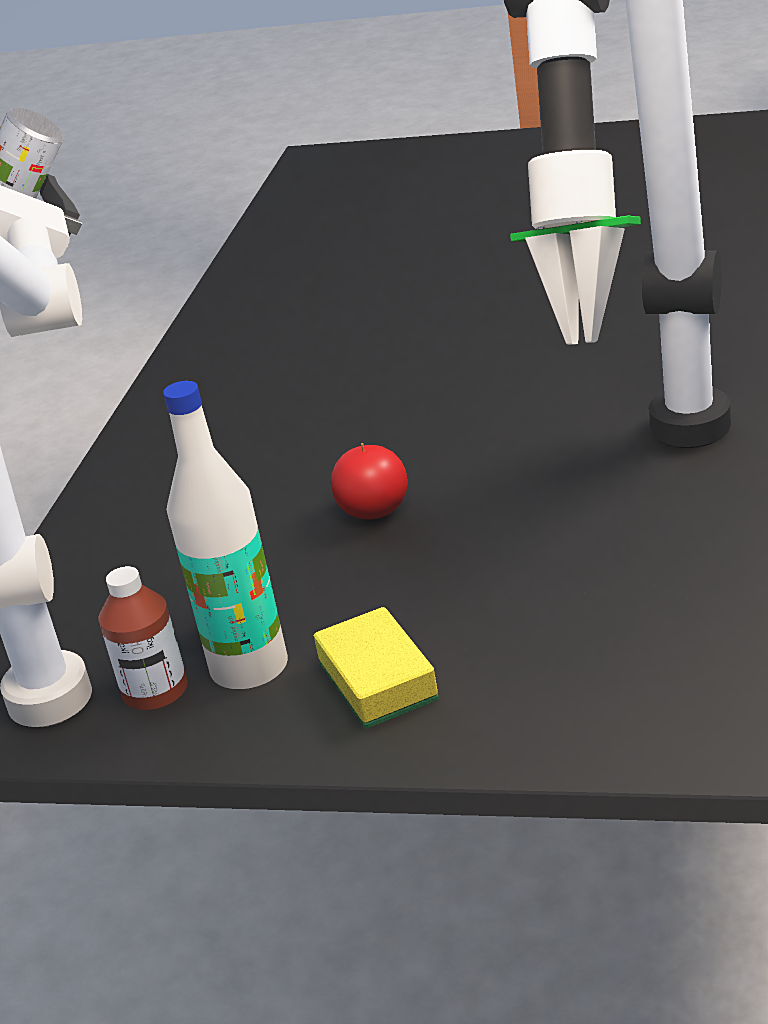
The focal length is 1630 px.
Query: how far the sponge @ column 376, row 667 from the can @ column 27, row 150
Result: 0.72 metres.
Query: Tell me how far into the scene the bottle @ column 141, row 642 sits, measured from the camera.
Result: 1.48 metres.
Query: Determine whether the can @ column 27, row 150 or the sponge @ column 376, row 667 is closer to the camera.
Result: The sponge.
Query: Measure the straight-line distance from the bottle @ column 141, row 642 to the surface at column 525, row 402.
Result: 0.62 metres.
Query: What's the camera depth reading for the surface at column 338, row 678?
Result: 1.48 metres.
Query: how far away is the surface at column 76, row 439 from the camera in this shot
Result: 3.47 metres.
Query: checking depth order, the surface at column 525, row 402 or the surface at column 737, row 131 nearer the camera?
Result: The surface at column 525, row 402.
